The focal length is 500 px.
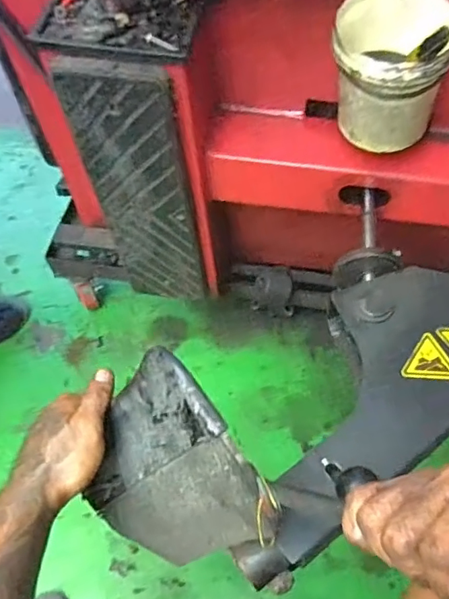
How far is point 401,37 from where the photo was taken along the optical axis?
0.54m

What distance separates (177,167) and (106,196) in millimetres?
119

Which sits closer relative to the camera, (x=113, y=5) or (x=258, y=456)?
(x=113, y=5)

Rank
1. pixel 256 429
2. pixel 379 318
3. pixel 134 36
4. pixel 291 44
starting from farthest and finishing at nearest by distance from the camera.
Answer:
pixel 256 429 → pixel 291 44 → pixel 134 36 → pixel 379 318

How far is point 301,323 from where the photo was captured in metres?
0.98

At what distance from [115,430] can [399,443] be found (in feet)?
1.13

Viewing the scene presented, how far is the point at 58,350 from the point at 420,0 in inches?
32.57

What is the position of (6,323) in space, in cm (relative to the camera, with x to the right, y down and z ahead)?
(-41.7, 5.5, 104.9)

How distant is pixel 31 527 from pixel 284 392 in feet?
2.04

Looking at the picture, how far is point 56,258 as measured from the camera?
101.6 cm

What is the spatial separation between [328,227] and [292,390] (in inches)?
12.03

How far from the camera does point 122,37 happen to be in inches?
22.54

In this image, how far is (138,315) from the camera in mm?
1083

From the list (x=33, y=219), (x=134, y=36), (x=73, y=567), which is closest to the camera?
(x=134, y=36)

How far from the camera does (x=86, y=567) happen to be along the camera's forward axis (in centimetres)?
78.6

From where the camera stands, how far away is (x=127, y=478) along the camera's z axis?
1.522ft

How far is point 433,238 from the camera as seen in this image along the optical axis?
0.85m

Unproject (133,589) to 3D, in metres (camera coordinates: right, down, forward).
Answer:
(-0.142, 0.456, 0.761)

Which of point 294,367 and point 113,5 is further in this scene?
point 294,367

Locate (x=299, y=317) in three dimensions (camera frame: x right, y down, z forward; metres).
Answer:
(0.149, 0.038, 0.980)

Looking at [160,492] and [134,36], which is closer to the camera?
[160,492]

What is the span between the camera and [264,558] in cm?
40.1

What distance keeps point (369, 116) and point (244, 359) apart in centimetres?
54.9
